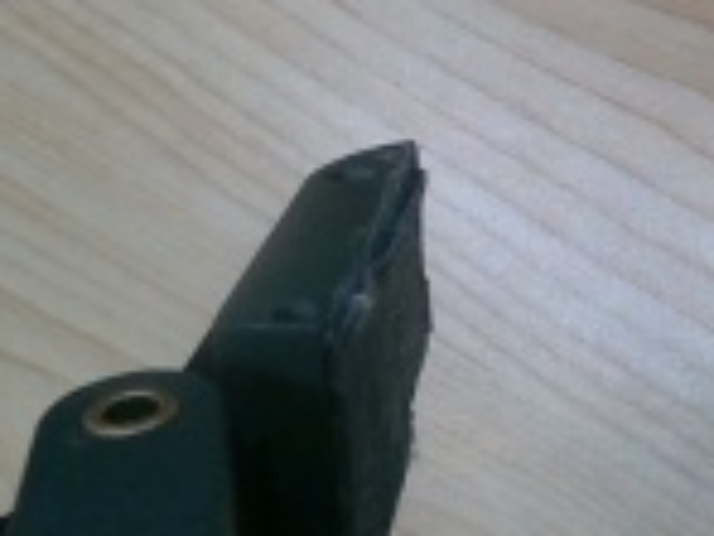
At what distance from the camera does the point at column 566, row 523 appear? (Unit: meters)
0.141 meters.
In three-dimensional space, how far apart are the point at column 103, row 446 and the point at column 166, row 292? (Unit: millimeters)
110 millimeters.
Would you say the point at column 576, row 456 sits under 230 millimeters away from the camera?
Yes.
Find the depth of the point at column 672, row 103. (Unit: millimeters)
161 millimeters.
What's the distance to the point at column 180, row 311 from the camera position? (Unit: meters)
0.176 meters.
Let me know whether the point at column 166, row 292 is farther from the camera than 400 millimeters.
No.
